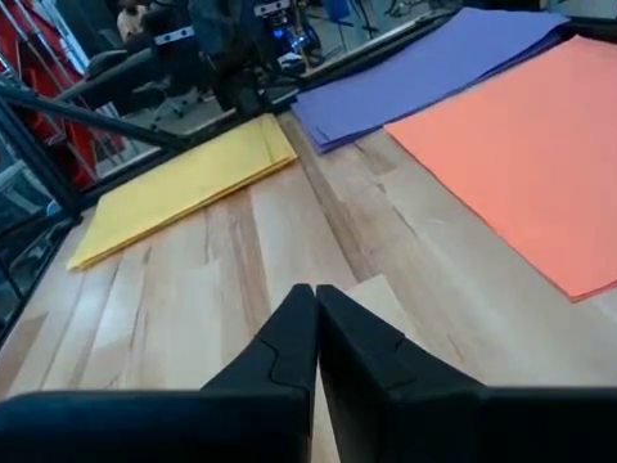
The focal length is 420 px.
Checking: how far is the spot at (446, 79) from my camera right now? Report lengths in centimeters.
The spot at (446, 79) sits about 54.1 cm away.
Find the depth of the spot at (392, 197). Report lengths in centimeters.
The depth is 38.3 cm.
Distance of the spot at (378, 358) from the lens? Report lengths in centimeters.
It's 6.8 cm away.
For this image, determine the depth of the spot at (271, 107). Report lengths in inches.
Maybe 27.5 in.
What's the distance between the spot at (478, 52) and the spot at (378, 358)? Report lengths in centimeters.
Roughly 60.1 cm in a straight line.
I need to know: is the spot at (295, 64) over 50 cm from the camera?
yes
